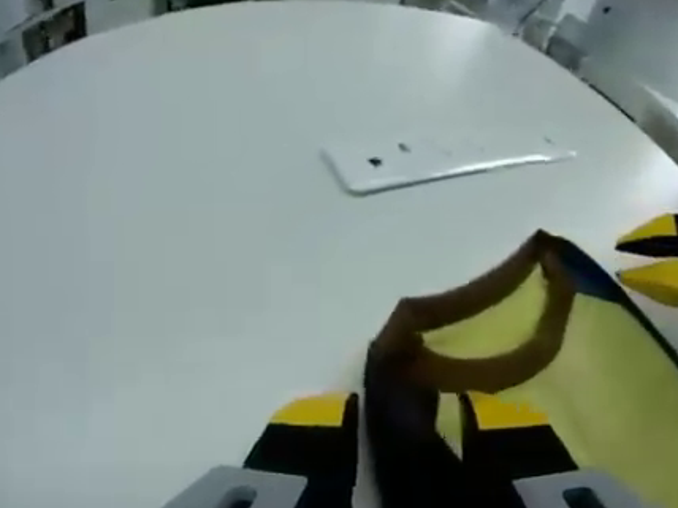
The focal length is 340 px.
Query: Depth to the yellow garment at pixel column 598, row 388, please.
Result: 137 mm
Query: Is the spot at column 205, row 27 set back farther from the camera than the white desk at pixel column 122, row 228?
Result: yes
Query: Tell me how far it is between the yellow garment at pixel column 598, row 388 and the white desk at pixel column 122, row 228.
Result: 300 mm
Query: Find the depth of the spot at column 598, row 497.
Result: 41 mm
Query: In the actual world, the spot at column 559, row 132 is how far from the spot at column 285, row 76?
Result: 341 mm
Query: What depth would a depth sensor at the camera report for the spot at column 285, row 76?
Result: 315 mm
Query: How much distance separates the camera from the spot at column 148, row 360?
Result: 138 mm
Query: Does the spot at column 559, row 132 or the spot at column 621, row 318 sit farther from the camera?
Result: the spot at column 559, row 132
